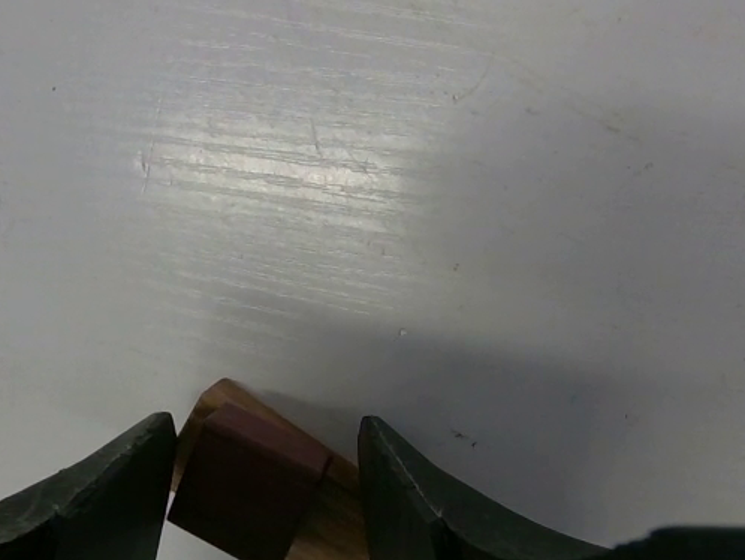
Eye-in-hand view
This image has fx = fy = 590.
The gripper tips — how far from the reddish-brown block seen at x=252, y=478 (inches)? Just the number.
0.7

